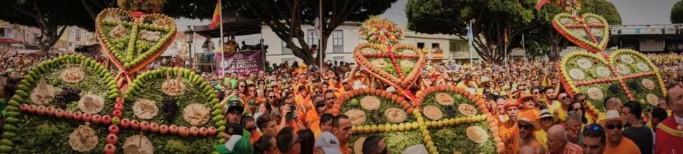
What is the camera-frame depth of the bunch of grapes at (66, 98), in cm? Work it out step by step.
Opposite edges: (55, 97), (80, 97)
Real size across the view ≈ 21.5 cm
Size in the image = 80 − 55 = 25 px
Focal length ≈ 570 px
Distance from the camera = focal length × real size ÷ size in the image = 570 × 21.5 ÷ 25 = 490.2 cm
